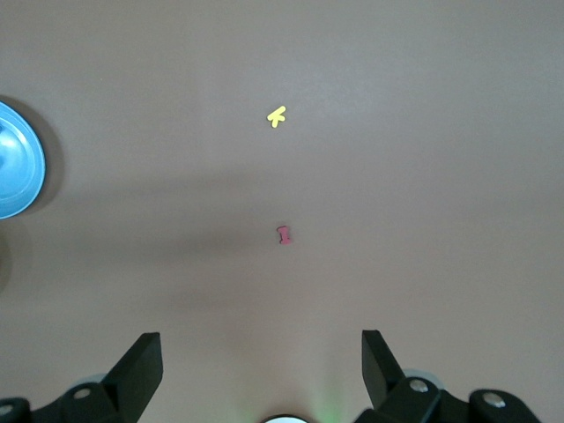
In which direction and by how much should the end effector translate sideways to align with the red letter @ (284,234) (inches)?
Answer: 0.6 to the right
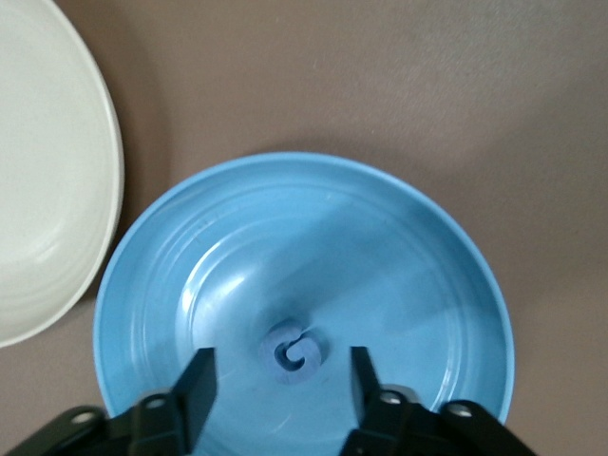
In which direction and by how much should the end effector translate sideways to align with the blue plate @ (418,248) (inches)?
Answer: 2.5 to the right
